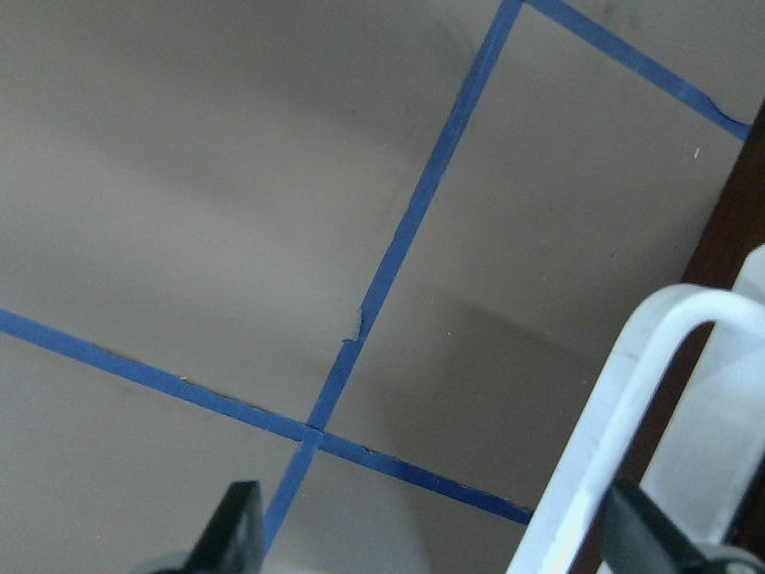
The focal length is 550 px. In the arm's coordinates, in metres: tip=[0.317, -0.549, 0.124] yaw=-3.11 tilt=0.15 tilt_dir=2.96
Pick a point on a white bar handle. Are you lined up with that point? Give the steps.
White bar handle: at (620, 407)
Going straight down, the gripper lands at: (372, 371)
Error right in the image ≈ 0.052 m
Error up in the image ≈ 0.026 m, after correcting for the viewing angle (in raw pixels, the point is below the landing spot)
Image right, in the arm's axes = (cos(yaw), sin(yaw)) = (cos(-3.11), sin(-3.11)) = (-1.000, -0.032)
Image up, in the arm's axes = (-sin(yaw), cos(yaw)) = (0.032, -1.000)
Move = error right · image right + error up · image up = 0.052 · (-1.000, -0.032) + 0.026 · (0.032, -1.000) = (-0.051, -0.028) m
Target = tip + move = (0.317, -0.549) + (-0.051, -0.028) = (0.266, -0.577) m
Length of the move = √((-0.051)² + (-0.028)²) = 0.058 m
Lined up (within 0.02 m)? 0.058 ≥ 0.02, so no
